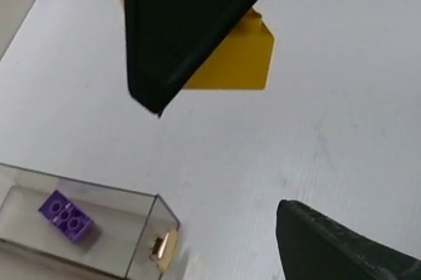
Which side of the fingers is the purple brick near (67,216) on, and how far over in centimetres? Digits only. Positive means right.
-7.6

Check whether the yellow brick near (236,59) lies right of the TCP. (Y/N)
Y

Give the along-axis distance from the fingertip plane to the yellow brick near (236,59). (Unit: centimetres) Digits only.
4.4

